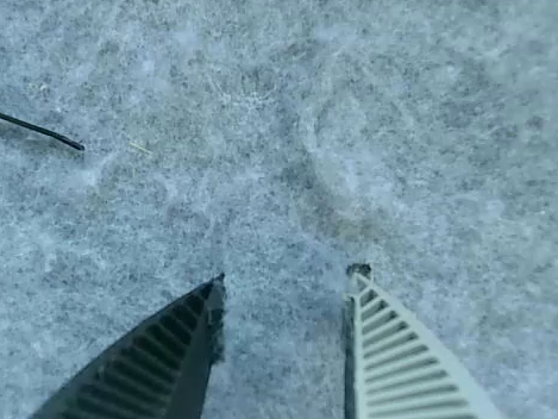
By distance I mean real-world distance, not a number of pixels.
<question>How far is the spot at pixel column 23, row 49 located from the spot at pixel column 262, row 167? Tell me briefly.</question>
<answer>I'd say 8.3 cm.</answer>
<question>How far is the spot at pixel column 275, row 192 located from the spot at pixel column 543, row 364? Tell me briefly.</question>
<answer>I'd say 8.5 cm.</answer>
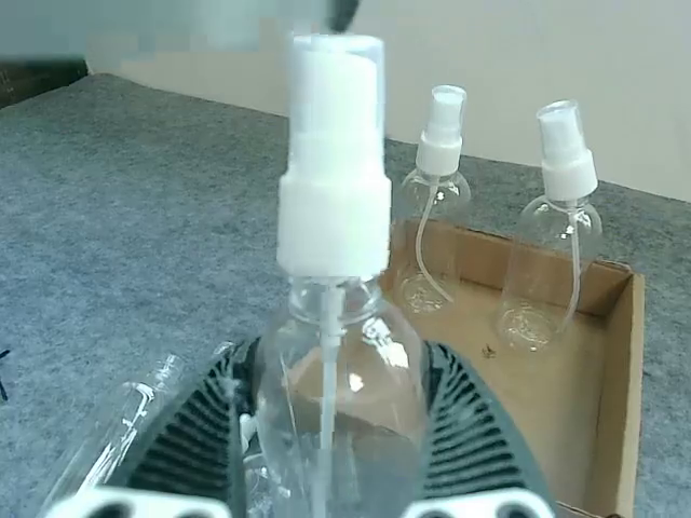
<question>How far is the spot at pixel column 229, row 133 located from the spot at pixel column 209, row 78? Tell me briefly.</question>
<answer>I'd say 9.8 cm.</answer>
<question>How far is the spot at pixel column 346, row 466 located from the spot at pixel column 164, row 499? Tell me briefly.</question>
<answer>I'd say 4.2 cm.</answer>
